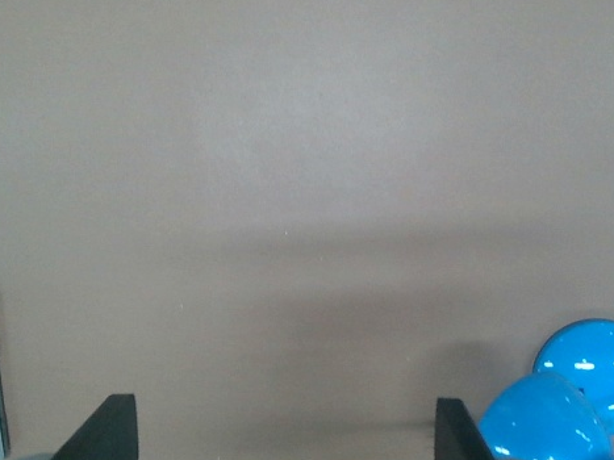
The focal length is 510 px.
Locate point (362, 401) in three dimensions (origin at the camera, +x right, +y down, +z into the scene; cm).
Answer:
(6.5, 20.2, 59.8)

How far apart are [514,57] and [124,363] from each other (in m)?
0.566

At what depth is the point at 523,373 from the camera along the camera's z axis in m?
0.584

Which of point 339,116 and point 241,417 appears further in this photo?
point 241,417

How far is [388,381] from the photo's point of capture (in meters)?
0.594

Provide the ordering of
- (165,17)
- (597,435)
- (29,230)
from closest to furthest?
1. (597,435)
2. (165,17)
3. (29,230)

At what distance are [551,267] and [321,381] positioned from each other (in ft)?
0.971

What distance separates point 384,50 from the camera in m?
0.550

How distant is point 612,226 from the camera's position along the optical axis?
559mm

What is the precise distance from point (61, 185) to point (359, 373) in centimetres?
40.6

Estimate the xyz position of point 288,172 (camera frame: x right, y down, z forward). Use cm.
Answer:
(-2.0, -6.4, 57.2)

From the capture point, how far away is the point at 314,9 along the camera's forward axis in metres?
0.549

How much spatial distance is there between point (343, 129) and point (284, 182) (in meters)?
0.088

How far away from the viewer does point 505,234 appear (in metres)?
0.567

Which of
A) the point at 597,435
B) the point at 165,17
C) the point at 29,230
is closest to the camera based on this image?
the point at 597,435

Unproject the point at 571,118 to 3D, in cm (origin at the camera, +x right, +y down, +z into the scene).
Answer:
(29.2, -12.3, 54.8)

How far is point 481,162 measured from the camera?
0.559 meters

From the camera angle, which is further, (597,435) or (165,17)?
(165,17)

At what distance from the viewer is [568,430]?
349mm

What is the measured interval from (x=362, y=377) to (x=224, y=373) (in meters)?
0.162

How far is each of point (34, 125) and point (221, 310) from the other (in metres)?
0.298

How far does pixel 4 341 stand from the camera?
0.613 metres

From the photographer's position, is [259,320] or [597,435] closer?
[597,435]
